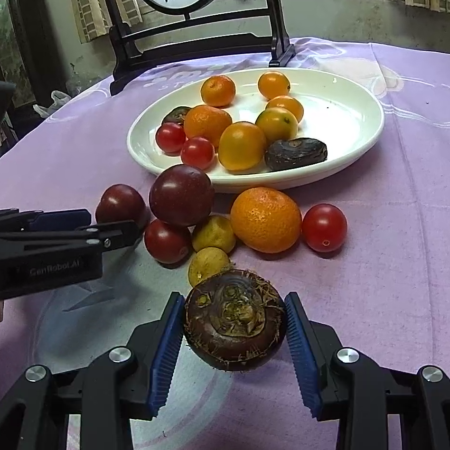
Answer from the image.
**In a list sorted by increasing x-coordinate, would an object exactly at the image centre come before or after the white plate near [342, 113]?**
before

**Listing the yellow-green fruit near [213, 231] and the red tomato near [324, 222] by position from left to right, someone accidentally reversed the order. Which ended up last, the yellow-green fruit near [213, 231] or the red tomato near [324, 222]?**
the yellow-green fruit

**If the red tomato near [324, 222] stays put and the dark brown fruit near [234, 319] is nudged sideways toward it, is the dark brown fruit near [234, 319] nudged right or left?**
right

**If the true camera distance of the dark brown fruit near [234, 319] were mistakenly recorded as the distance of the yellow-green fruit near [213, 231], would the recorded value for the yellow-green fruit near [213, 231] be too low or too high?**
too low

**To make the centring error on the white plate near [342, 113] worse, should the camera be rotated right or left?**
left

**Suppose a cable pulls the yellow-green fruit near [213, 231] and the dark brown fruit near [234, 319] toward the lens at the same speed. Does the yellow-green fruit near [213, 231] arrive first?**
no

